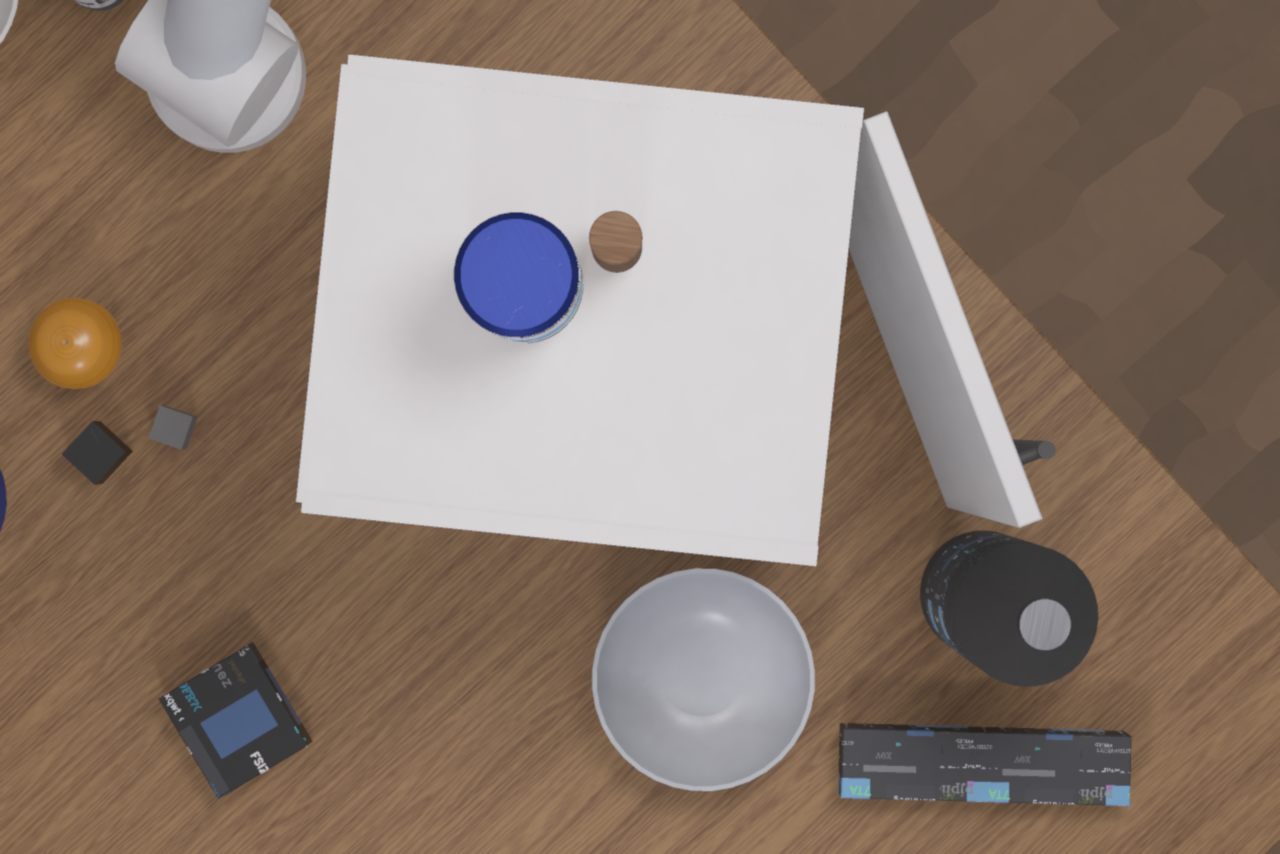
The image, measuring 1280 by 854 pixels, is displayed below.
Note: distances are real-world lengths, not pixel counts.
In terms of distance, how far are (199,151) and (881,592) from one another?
0.567 metres

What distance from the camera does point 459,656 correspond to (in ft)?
6.645

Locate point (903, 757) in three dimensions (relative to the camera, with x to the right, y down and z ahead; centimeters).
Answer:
(18.1, 22.7, 199.0)

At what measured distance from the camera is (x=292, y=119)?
202.4 centimetres

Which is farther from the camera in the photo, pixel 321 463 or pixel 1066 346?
pixel 1066 346

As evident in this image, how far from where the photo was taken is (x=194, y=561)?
6.645 ft

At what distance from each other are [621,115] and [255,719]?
1.903 feet

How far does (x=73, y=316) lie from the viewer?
1.971 metres

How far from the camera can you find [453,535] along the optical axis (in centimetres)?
202.5

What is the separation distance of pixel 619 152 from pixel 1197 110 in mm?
1304

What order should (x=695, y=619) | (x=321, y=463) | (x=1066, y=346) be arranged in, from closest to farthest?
1. (x=321, y=463)
2. (x=695, y=619)
3. (x=1066, y=346)

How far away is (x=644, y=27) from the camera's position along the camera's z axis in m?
2.024

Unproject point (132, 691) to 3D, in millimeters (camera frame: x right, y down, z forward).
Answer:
(-354, 185, 2025)

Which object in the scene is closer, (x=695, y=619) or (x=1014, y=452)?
(x=1014, y=452)

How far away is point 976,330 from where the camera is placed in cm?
202.5

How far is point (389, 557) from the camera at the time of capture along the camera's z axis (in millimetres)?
2025

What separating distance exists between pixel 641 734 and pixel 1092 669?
31.8 centimetres
